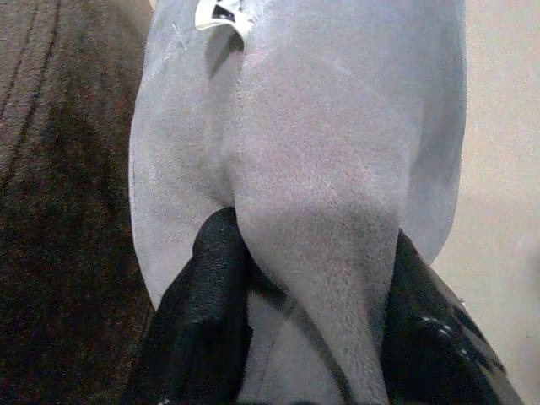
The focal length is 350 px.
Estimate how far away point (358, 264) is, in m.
0.063
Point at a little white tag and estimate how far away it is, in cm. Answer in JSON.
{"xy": [213, 13], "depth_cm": 8.2}
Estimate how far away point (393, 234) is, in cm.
6.5
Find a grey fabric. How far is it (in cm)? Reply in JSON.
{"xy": [321, 126], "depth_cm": 6.9}
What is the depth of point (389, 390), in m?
0.060
